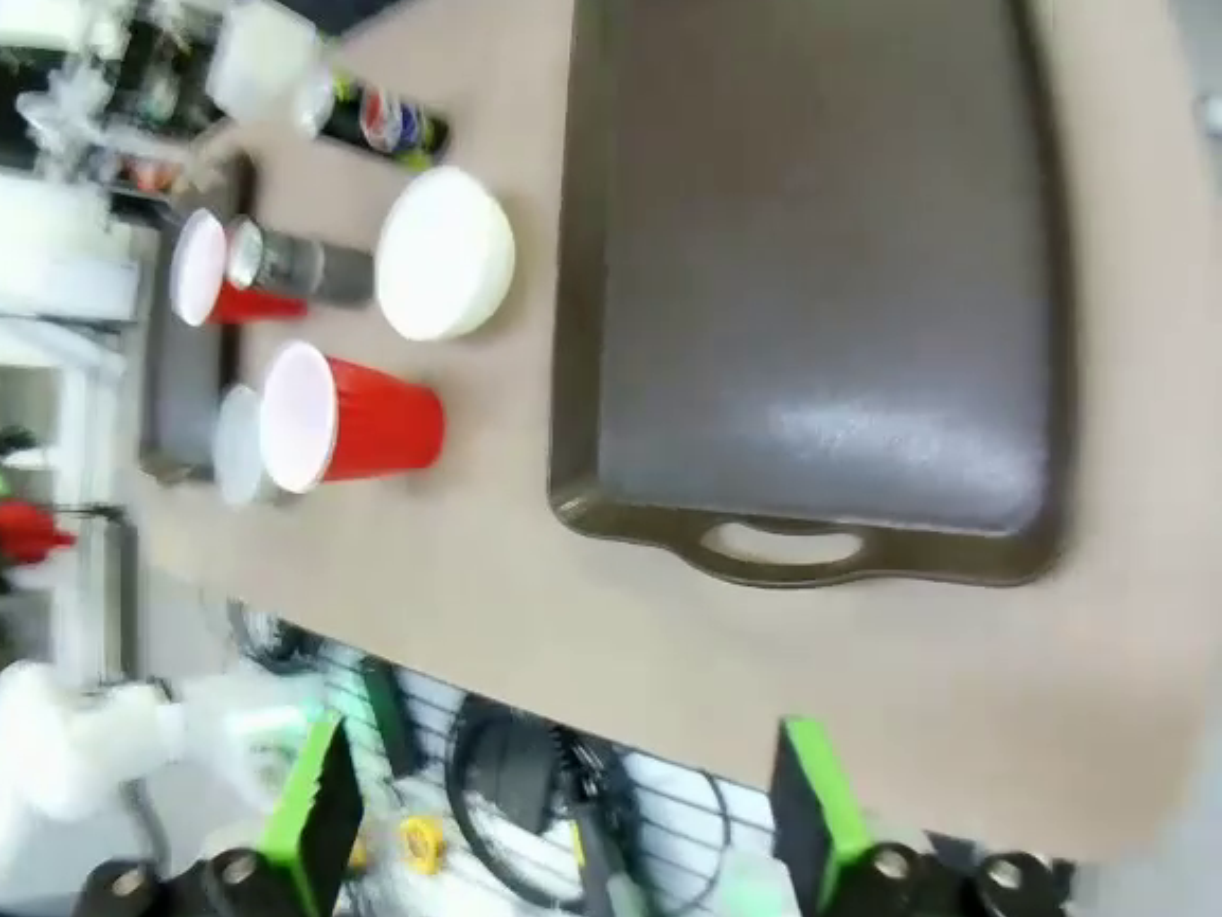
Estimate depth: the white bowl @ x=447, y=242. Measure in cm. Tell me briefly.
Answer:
Maybe 48.2 cm.
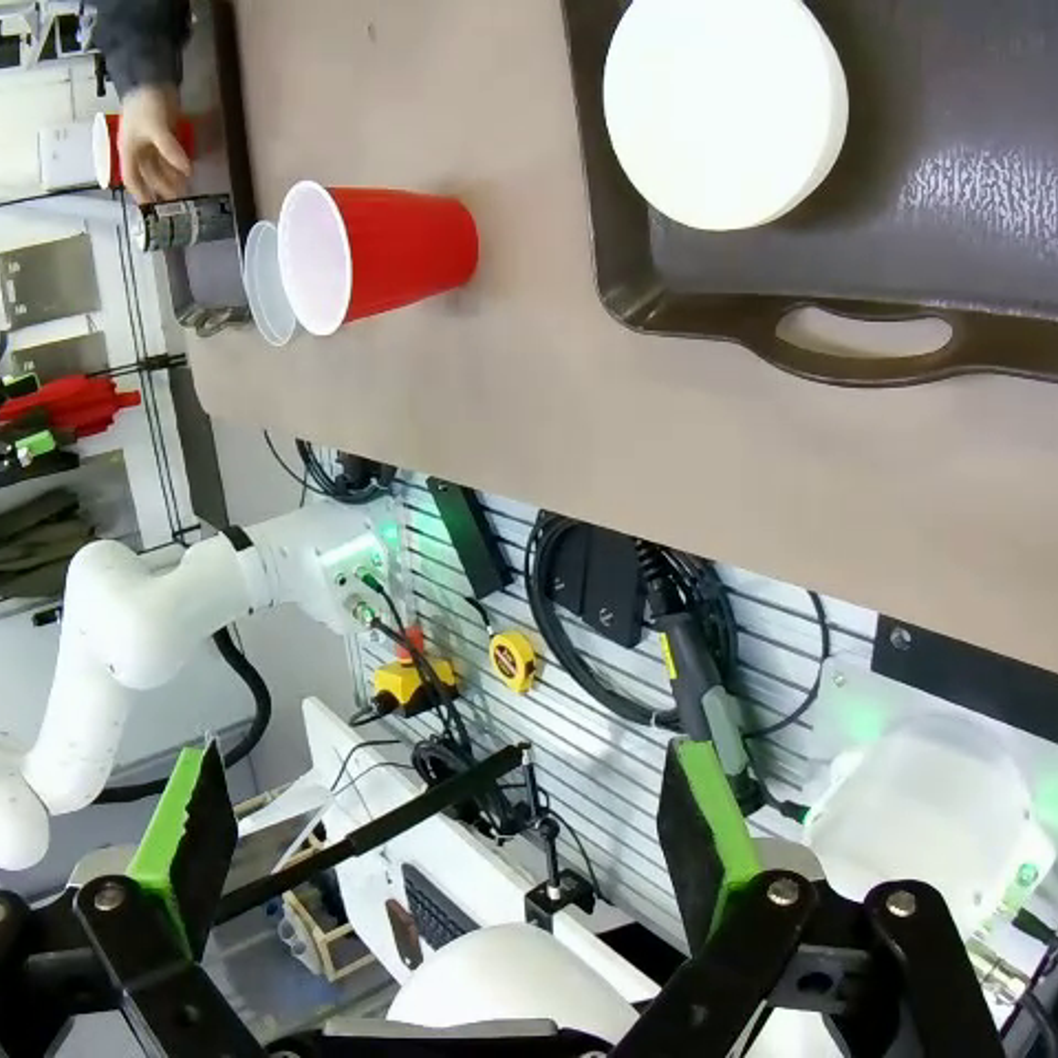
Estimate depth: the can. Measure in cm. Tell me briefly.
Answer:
Maybe 82.8 cm.
